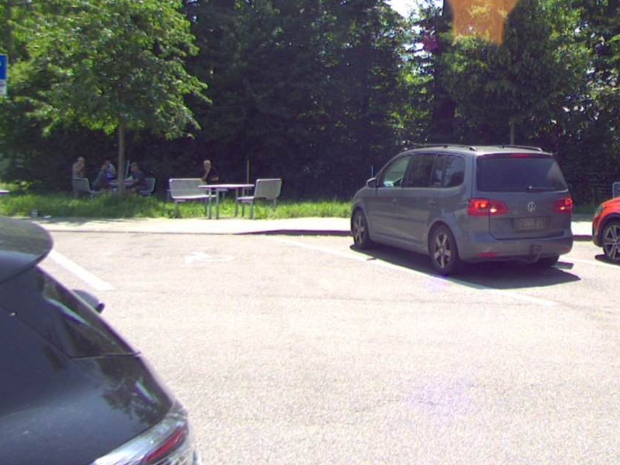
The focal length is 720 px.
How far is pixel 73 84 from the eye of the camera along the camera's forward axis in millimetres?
18319

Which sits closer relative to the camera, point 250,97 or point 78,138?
point 250,97

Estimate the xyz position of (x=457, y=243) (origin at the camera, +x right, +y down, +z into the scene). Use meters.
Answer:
(1.81, 0.14, 8.82)

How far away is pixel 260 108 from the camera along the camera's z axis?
26.1 meters

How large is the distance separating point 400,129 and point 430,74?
4.29m

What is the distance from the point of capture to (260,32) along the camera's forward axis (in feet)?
87.6

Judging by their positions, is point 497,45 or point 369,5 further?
point 369,5

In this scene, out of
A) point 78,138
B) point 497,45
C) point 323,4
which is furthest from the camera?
point 78,138

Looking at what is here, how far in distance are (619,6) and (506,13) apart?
15.0 metres

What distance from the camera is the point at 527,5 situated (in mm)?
17526

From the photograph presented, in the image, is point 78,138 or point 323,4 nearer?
point 323,4

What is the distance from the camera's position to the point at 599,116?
23.1m

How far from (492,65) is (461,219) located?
960 cm

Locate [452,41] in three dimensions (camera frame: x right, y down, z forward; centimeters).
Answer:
(365, -476, 1812)

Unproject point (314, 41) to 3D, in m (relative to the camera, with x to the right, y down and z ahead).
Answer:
(0.17, -6.93, 27.21)

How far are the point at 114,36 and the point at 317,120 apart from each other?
39.6 ft

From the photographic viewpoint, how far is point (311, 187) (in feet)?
97.5

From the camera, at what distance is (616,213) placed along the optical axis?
9.77 metres

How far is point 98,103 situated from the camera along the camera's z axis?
765 inches

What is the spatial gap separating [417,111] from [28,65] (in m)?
16.1

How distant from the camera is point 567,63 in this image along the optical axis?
17.0m

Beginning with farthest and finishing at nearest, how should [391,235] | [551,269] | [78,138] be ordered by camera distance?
[78,138] > [391,235] > [551,269]

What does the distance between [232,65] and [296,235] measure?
13636 millimetres
